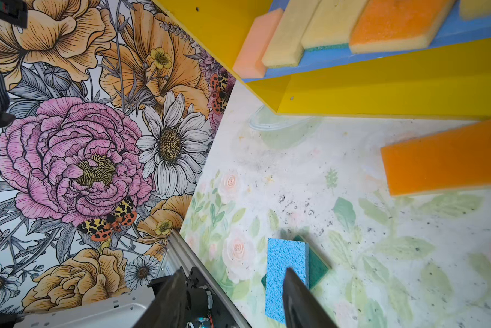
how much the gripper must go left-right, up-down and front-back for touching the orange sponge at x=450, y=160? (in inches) The fingertips will meet the orange sponge at x=450, y=160 after a gripper-frame move of 10.4 in to the right, 0.1 in up and 5.5 in forward.
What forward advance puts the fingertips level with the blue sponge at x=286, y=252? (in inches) The along-axis distance from the fingertips to the blue sponge at x=286, y=252 works out to 6.6 in.
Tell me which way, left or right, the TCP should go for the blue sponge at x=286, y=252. To bring the tool in line with the blue sponge at x=286, y=252, nudge it right.
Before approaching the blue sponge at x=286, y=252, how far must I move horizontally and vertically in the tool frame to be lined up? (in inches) In the tool frame, pointing the fingers straight at the blue sponge at x=286, y=252 calls for a shift of 3.8 in to the right and 6.8 in down.
